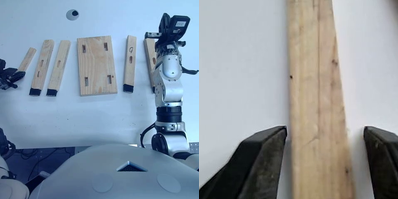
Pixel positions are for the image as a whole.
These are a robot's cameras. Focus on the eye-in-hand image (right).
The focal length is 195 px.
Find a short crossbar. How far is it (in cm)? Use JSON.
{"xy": [319, 73], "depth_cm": 10.3}
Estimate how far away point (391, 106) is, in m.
0.106
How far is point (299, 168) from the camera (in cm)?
9.0
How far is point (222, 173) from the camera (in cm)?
6.1
